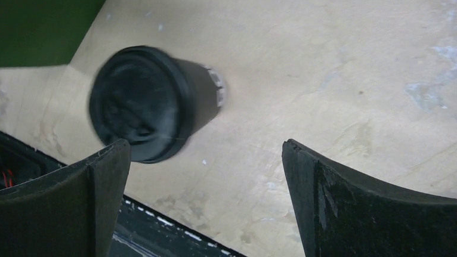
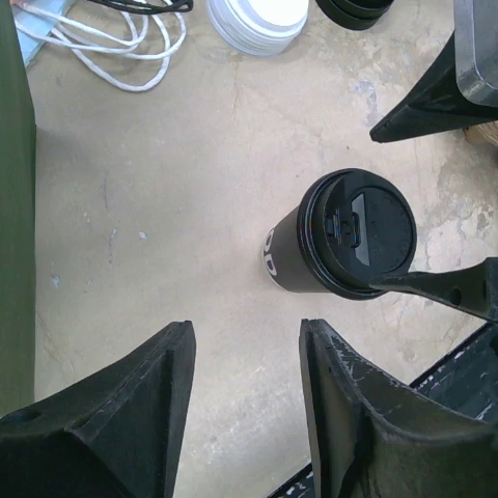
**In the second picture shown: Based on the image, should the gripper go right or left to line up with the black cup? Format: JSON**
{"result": "right"}

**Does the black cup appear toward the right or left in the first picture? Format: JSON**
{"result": "left"}

